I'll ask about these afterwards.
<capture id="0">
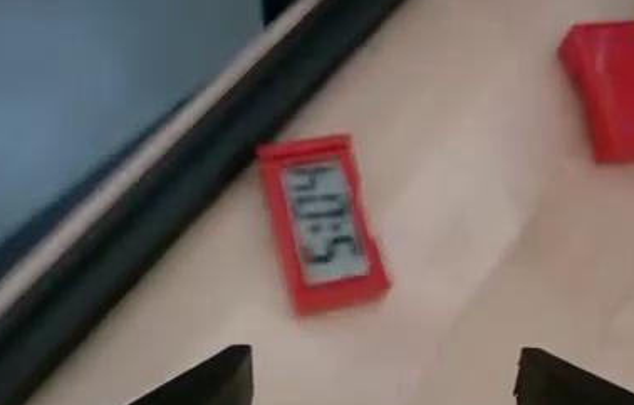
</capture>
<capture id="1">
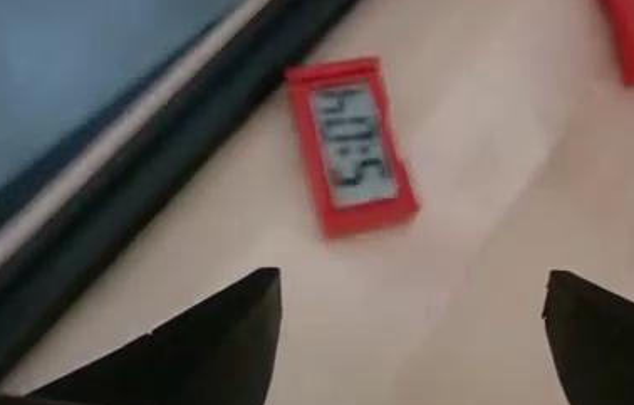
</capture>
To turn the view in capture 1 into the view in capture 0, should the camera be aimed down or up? up
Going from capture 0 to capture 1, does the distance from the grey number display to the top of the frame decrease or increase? decrease
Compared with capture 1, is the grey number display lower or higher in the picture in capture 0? lower
